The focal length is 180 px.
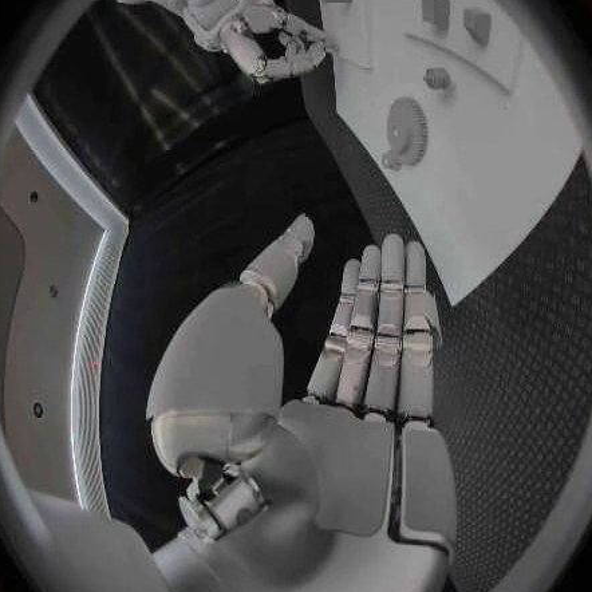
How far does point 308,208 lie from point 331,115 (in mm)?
517

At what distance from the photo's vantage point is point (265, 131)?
46.99 inches

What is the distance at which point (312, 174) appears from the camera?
930 mm

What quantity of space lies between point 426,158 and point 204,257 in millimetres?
1006

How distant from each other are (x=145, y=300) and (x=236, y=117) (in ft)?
4.07

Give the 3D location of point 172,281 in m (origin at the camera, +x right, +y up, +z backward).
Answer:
(-0.722, 0.066, -0.902)

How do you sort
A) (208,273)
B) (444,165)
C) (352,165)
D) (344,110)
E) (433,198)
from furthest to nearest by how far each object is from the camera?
1. (208,273)
2. (352,165)
3. (344,110)
4. (433,198)
5. (444,165)

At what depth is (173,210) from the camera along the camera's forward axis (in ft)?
3.75

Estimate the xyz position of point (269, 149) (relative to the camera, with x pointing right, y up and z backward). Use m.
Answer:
(-0.186, 0.836, -1.112)

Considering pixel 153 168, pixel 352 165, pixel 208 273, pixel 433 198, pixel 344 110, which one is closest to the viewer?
pixel 433 198

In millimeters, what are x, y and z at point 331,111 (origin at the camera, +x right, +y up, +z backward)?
(83, 348, -335)

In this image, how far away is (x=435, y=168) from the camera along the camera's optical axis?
12.6 centimetres

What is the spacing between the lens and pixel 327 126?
39.7 cm

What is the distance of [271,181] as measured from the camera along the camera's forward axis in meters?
0.99

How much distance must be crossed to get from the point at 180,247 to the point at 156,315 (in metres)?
0.37

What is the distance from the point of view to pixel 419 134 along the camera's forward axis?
12.0 centimetres

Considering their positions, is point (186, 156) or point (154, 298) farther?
point (186, 156)

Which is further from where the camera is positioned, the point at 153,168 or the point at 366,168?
the point at 153,168

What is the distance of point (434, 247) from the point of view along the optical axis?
16.4 cm

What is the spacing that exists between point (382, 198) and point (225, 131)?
1.45 metres

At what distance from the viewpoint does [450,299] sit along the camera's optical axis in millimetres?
154

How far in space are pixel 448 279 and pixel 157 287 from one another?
1274mm
